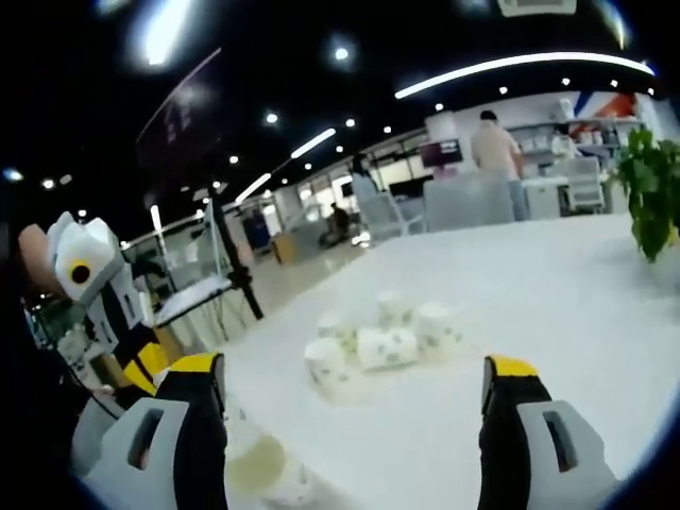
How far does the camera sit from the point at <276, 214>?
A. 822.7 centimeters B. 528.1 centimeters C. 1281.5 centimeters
B.
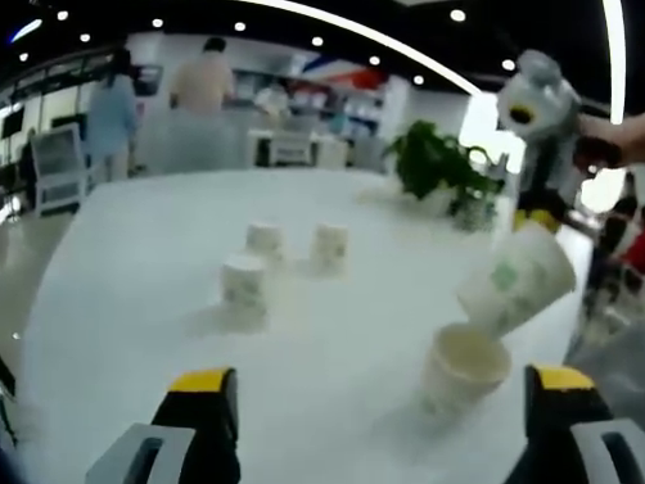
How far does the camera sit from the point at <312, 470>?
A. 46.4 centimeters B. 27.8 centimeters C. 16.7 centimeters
C.
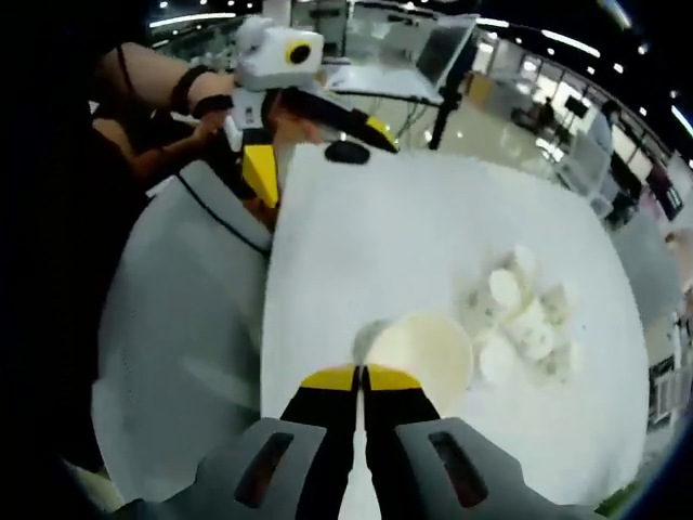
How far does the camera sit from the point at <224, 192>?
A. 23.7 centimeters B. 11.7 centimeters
A.
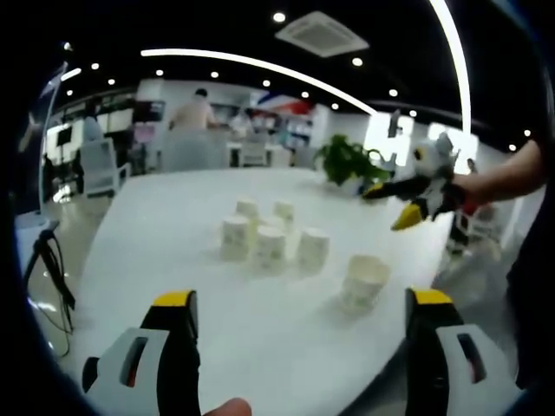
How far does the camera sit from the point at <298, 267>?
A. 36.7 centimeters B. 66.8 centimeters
A.
